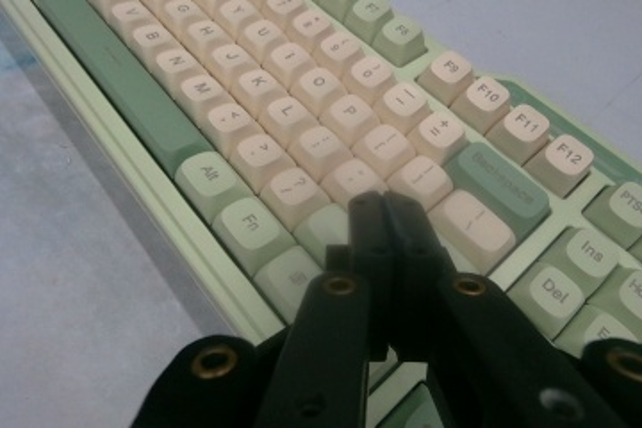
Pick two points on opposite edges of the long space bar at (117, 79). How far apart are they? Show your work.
True size: about 1.7 cm
Opposite edges: (104, 90), (139, 63)
Size in the image = sqrt((139 - 104)^2 + (90 - 63)^2) = 44 px
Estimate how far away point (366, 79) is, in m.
0.153
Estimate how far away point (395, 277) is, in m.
0.080
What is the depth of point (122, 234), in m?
0.143
